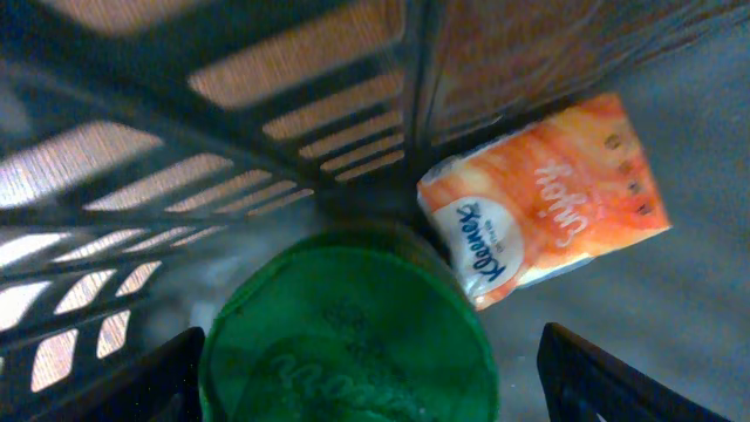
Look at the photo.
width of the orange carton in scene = 5 cm
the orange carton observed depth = 13 cm
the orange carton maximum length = 7 cm
